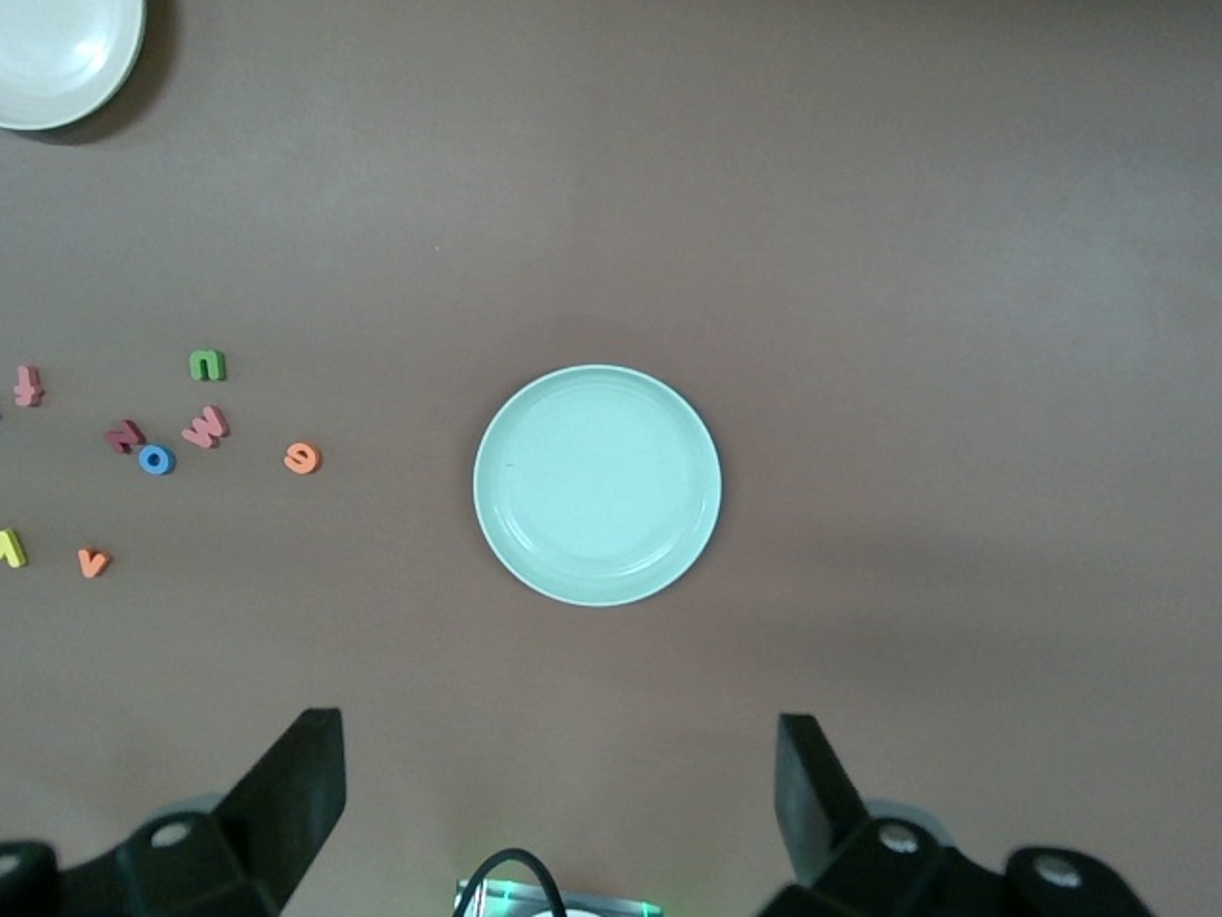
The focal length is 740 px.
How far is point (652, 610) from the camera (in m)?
0.641
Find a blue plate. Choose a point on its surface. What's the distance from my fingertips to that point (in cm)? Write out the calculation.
Where the fingertips would meet: at (567, 730), depth ≈ 16.4 cm
Blue plate: at (596, 463), depth ≈ 61.0 cm
Ahead = object depth − fingertip depth = 61.0 − 16.4 = 44.6 cm
Right of the fingertips ≈ -0.5 cm
Down from the fingertips ≈ -5.8 cm
Straight-line distance = √(ahead² + right² + down²) = √(44.6² + (-0.5)² + (-5.8)²) = 45.0 cm
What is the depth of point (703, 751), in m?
0.667
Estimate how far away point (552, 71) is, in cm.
55.6
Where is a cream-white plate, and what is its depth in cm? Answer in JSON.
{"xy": [69, 52], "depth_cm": 55.6}
